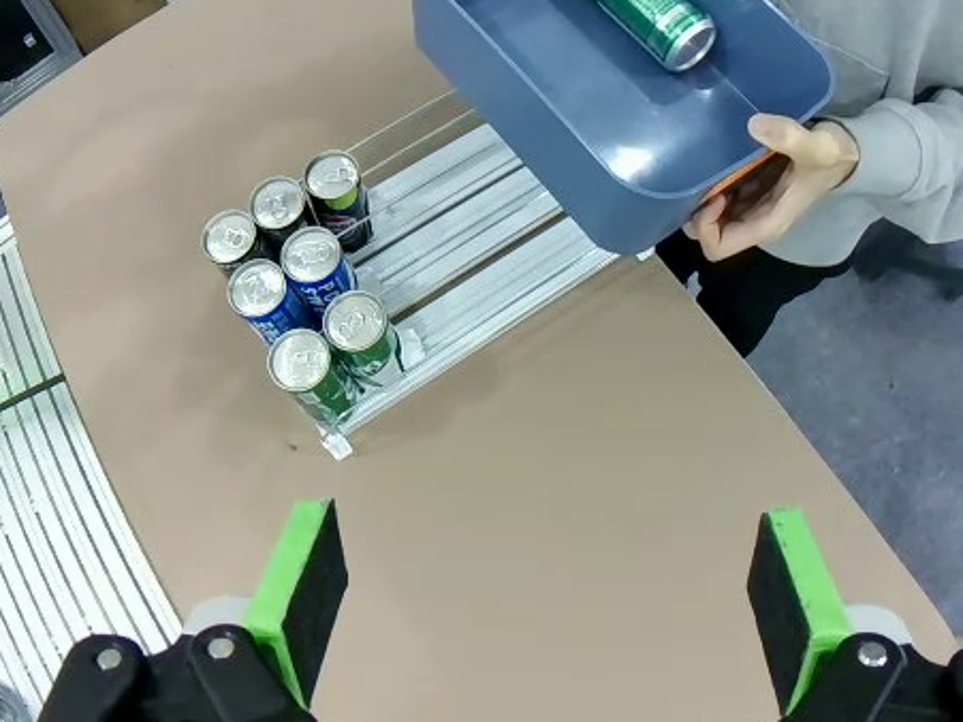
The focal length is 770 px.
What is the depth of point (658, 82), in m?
0.572
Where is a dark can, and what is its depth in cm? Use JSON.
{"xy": [338, 195], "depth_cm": 66.5}
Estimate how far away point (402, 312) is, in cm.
75.3
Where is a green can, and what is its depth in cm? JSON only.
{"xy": [652, 11], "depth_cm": 53.5}
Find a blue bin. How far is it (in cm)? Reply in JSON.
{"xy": [628, 139], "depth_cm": 55.2}
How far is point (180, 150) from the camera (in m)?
0.823
